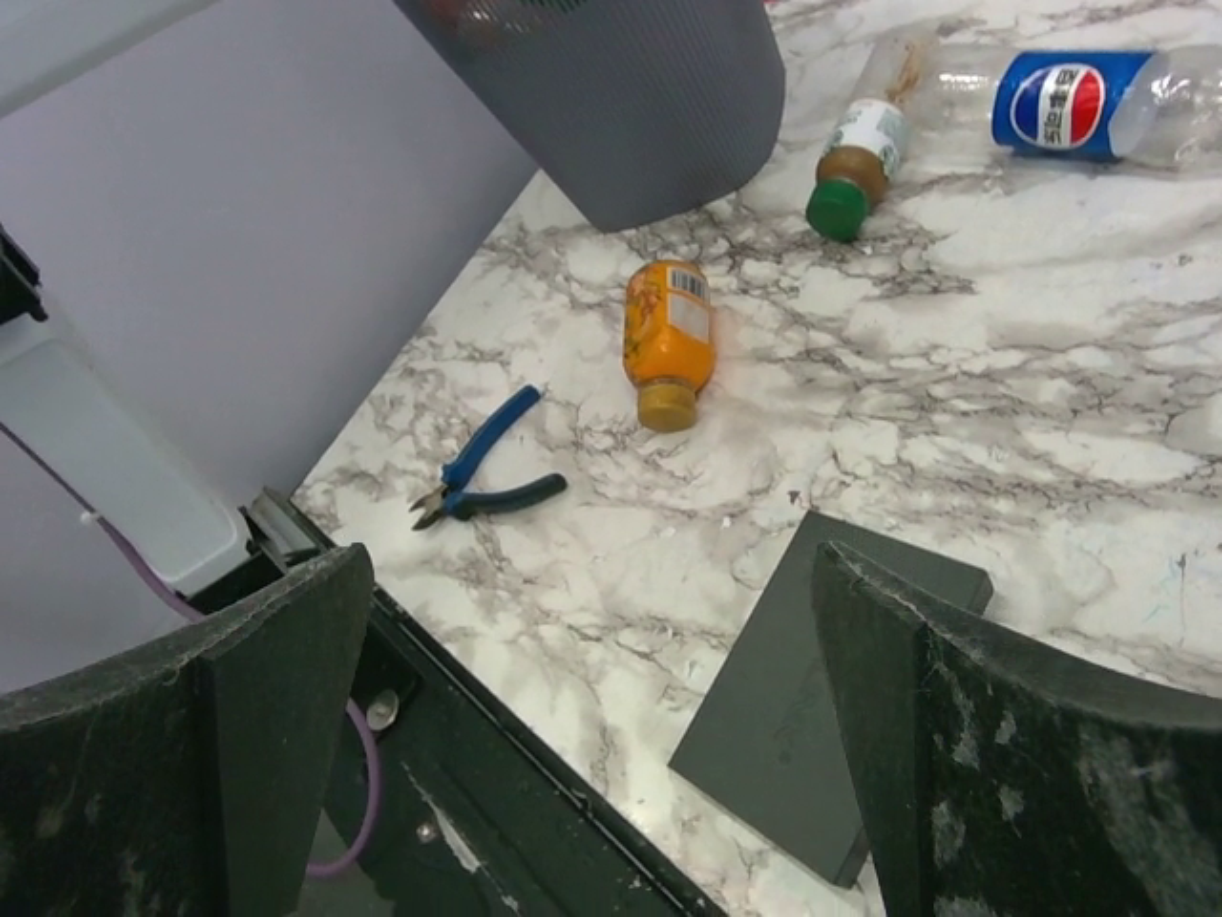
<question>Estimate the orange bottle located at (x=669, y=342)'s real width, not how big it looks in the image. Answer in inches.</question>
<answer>~2.6 in</answer>
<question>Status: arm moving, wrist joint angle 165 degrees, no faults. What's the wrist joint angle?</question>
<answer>165 degrees</answer>
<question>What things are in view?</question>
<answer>Three bottles, blue-handled pliers, a dark flat box, a grey bin</answer>
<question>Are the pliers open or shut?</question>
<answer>Open</answer>
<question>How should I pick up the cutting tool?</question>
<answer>Grip it by the blue handles and keep clear of the sharp jaws.</answer>
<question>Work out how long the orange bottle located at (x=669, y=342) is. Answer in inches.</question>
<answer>~4.8 in</answer>
